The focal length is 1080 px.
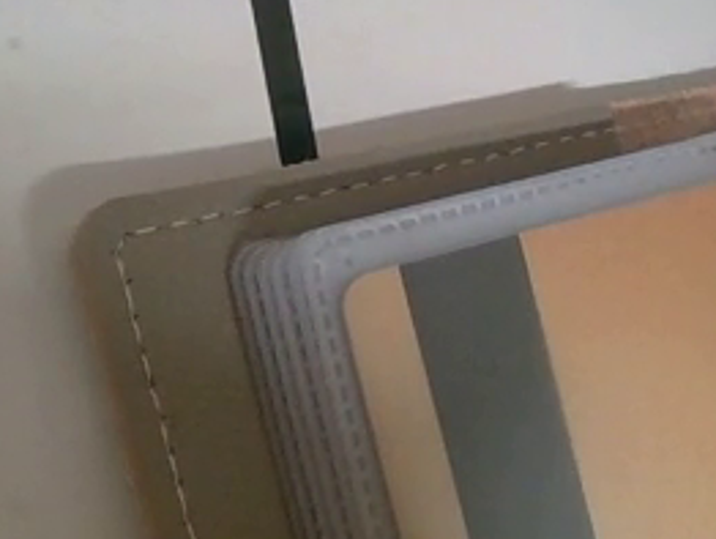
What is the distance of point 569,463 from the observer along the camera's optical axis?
0.324ft

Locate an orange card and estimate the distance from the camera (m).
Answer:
(676, 461), 0.104 m

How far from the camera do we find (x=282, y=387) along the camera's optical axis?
9.5cm

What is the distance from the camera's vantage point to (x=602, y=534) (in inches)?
3.92

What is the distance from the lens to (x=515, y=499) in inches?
3.78

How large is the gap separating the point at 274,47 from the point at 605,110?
0.039 meters

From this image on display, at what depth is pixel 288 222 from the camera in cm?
10.0

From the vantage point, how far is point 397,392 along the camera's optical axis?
0.093m

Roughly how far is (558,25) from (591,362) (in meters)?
0.040

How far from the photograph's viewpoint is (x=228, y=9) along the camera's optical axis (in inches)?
4.12

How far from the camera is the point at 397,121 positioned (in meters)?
0.110

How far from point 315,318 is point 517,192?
2.3 centimetres

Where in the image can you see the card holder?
(170, 406)

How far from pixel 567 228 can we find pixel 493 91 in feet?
0.069

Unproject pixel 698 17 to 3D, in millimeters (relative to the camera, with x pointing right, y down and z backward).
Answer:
(41, -30, -127)

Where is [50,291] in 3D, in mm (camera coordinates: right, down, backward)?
(-27, 2, -96)
